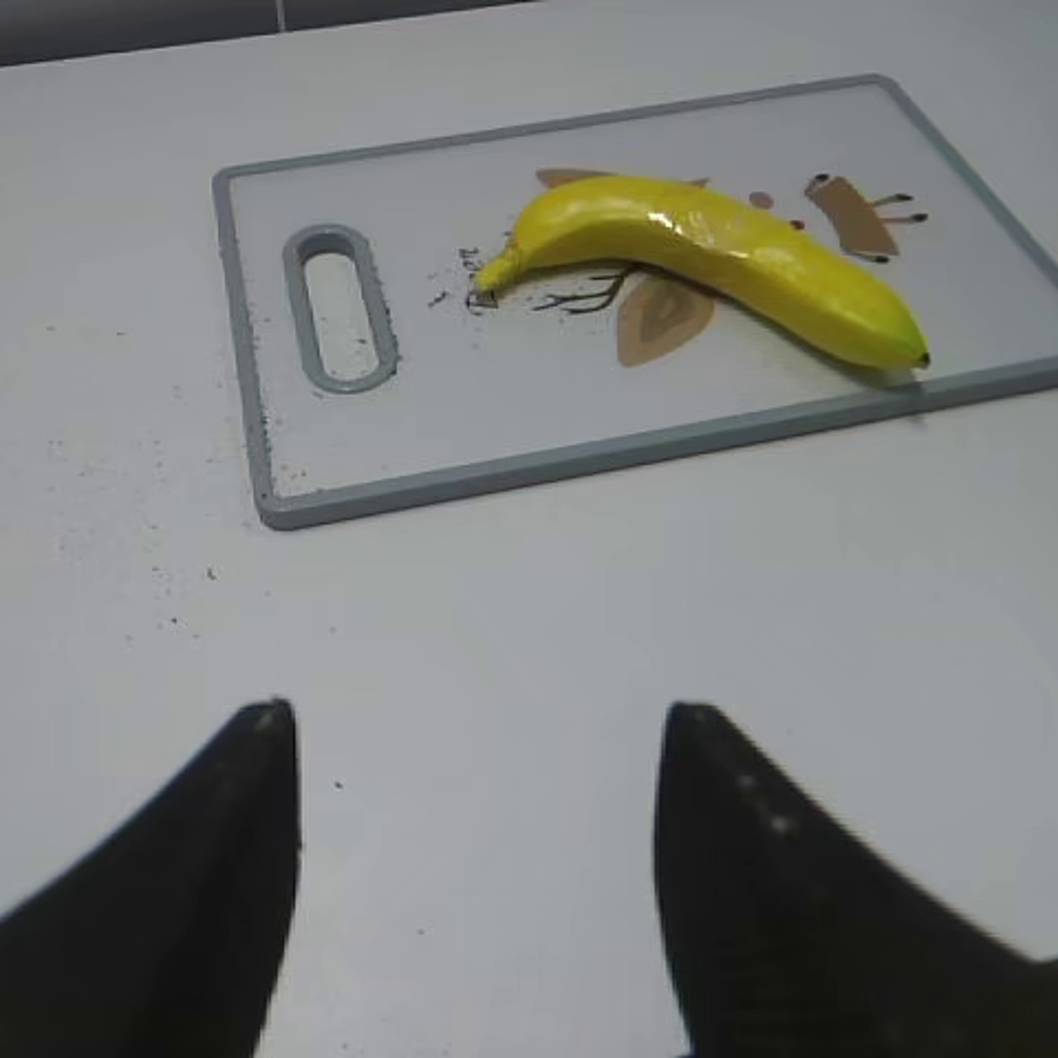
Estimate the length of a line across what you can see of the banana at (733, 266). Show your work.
Physical span ≈ 15.7 cm
Edges: (513, 225), (899, 298)
Span in the image = √((899 − 513)² + (298 − 225)²) = 393 px
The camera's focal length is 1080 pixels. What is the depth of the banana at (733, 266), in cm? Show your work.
Depth = focal length × physical span / span in the image = 1080 × 15.7 / 393 = 43.1 cm
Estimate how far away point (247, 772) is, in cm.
9.9
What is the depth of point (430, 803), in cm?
33.1
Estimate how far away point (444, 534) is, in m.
0.396
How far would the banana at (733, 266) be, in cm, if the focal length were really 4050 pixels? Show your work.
Depth = focal length × physical span / span in the image = 4050 × 15.7 / 393 = 161.8 cm
